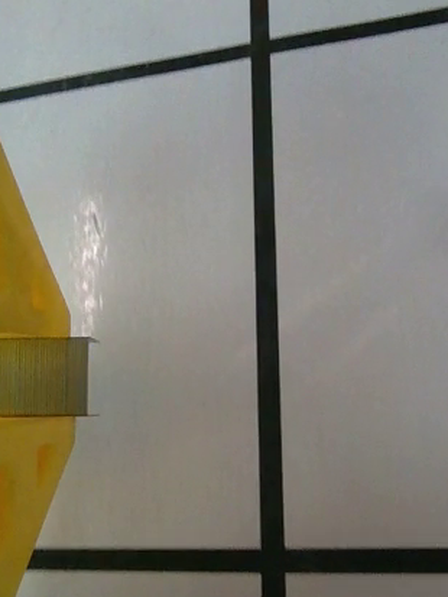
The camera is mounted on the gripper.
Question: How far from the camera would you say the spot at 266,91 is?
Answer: 4.7 inches

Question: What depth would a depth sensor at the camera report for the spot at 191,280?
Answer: 4.3 inches

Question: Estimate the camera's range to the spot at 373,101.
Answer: 4.4 inches

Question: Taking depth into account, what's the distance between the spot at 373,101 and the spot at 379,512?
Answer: 3.0 inches

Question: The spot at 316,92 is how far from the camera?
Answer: 4.6 inches

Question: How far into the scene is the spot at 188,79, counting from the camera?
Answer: 5.0 inches

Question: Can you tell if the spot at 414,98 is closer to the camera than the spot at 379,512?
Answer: no

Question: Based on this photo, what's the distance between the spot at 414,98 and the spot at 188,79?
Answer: 1.8 inches

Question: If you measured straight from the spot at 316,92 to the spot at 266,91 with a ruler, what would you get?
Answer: 0.4 inches

